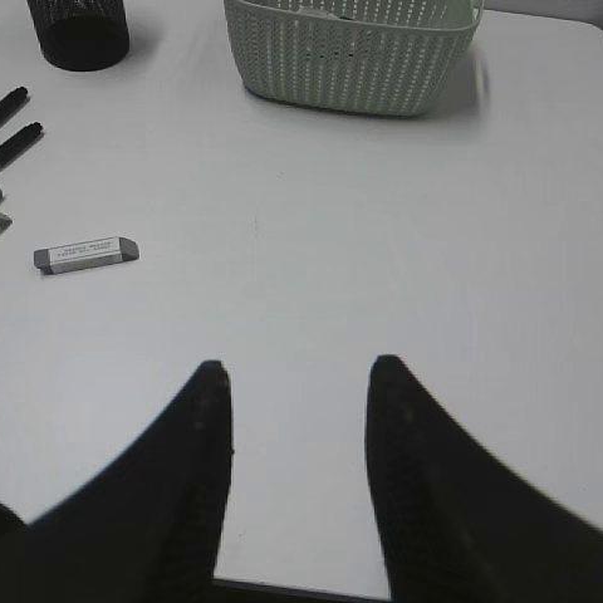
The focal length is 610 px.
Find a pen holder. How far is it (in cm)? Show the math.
Pixel: (79, 30)
Endpoints: (37, 36), (128, 36)
Size in pixels = 128 - 37 = 91 px
True size ≈ 7.1 cm
Depth = focal length * true size / size in pixels = 610 * 7.1 / 91 = 47.6 cm
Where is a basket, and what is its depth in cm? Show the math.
Pixel: (351, 49)
Endpoints: (234, 59), (461, 59)
Size in pixels = 461 - 234 = 227 px
True size ≈ 17.4 cm
Depth = focal length * true size / size in pixels = 610 * 17.4 / 227 = 46.8 cm
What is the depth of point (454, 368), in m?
0.37
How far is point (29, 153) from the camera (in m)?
0.45
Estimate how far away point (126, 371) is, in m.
0.35
